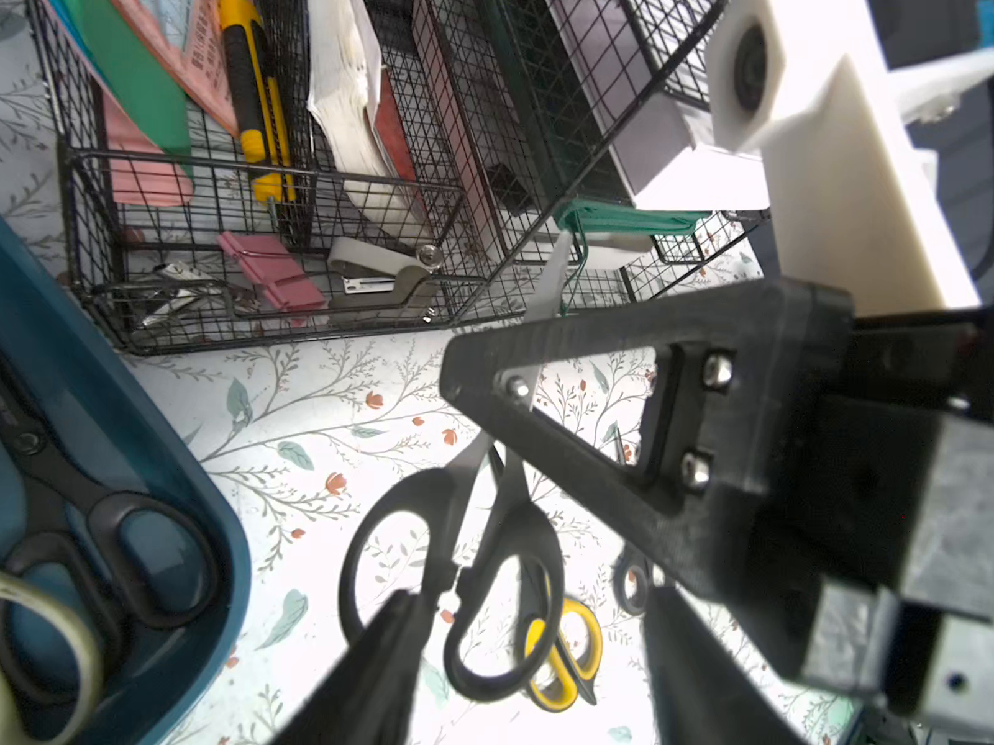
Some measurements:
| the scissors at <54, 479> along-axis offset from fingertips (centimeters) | 8.0 |
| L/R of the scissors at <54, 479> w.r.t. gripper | left |
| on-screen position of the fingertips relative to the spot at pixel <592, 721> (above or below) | above |
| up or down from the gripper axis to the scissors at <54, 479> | down |
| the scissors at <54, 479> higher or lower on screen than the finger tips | higher |
